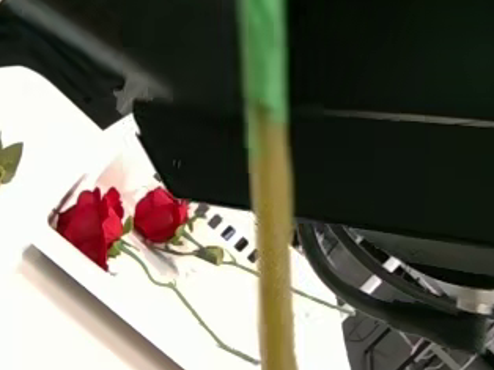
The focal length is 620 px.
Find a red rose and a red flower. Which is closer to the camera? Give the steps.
Red rose: pixel (158, 214), depth ≈ 76.7 cm
Red flower: pixel (93, 225), depth ≈ 61.8 cm
Depths: 61.8 < 76.7
Closer: red flower
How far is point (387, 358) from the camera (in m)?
3.464
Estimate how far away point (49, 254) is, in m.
0.596
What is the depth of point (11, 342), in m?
0.504
